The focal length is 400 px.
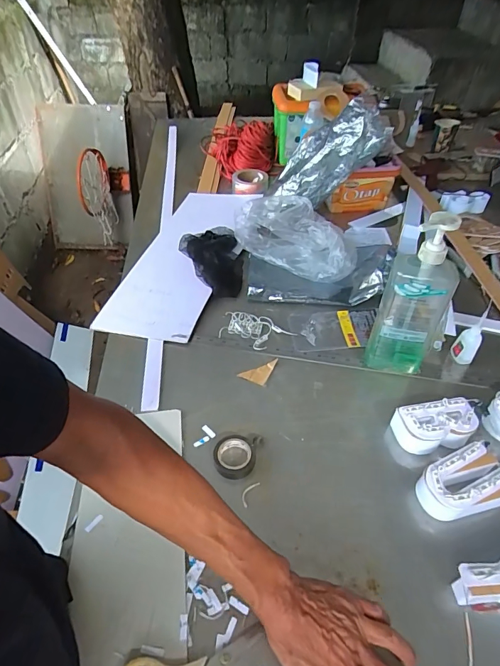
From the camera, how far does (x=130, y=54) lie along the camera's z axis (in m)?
1.875

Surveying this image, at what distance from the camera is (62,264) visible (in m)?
2.128

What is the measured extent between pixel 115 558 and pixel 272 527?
20.0cm

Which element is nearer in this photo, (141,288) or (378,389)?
(378,389)

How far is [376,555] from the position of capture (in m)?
0.507

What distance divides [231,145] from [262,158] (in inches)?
3.98

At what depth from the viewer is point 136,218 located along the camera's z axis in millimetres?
2157

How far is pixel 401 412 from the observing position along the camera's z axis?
59.8 cm

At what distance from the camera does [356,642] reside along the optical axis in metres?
0.392

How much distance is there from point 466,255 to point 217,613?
2.913 ft

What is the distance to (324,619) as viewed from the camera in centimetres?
39.5

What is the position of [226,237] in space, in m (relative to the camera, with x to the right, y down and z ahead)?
(-0.056, -0.224, 0.942)

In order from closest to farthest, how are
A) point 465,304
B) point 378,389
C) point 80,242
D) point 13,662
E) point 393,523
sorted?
point 13,662, point 393,523, point 378,389, point 465,304, point 80,242

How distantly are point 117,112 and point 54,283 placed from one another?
0.910 m

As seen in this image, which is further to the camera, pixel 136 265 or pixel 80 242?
pixel 80 242

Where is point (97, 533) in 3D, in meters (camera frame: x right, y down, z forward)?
(-0.196, 0.258, 0.517)

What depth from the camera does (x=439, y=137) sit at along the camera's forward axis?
1.343 m

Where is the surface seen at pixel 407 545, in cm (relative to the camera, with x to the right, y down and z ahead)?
(20.4, 27.6, 52.2)

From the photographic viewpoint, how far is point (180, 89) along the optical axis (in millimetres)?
1929

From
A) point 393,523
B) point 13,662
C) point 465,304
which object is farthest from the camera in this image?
point 465,304

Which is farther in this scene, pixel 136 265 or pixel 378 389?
pixel 136 265

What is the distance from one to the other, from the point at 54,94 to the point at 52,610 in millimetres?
2633

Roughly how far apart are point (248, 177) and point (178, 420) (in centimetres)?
78.4
